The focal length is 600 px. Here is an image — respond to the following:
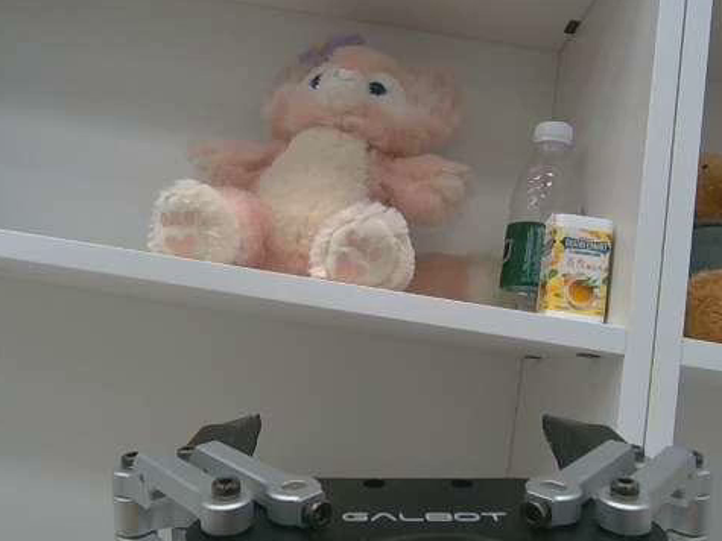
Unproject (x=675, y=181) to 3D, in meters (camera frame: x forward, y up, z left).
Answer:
(0.401, 0.060, -0.214)

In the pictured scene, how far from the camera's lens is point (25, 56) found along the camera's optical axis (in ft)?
2.17

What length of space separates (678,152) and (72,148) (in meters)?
0.58

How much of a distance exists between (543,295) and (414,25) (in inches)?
14.72

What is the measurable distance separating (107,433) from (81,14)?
0.46 m

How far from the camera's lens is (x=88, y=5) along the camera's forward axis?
67.0cm

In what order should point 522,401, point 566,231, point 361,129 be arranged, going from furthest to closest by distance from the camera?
point 522,401 > point 361,129 > point 566,231

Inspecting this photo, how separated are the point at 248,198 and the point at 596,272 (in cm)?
27.1

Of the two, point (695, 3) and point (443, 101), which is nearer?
point (695, 3)

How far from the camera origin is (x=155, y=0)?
0.67 metres

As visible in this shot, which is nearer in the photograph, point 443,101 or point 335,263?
point 335,263

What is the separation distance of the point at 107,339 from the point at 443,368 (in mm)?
346

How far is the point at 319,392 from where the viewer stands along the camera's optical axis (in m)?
0.61

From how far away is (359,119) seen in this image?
53.2 cm

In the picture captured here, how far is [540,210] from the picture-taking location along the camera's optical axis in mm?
493

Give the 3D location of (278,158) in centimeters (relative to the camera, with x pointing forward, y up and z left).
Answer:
(53.6, 9.9, 7.3)

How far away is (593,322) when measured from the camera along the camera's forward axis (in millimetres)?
416

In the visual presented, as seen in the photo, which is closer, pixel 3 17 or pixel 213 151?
pixel 213 151

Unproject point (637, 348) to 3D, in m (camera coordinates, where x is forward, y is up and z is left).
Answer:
(0.383, -0.051, -0.181)

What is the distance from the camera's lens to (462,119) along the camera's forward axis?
654 mm

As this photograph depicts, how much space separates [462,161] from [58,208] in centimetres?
43.3

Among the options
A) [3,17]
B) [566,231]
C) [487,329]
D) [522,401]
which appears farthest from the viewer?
[3,17]

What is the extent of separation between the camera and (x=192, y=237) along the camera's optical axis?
0.43 meters
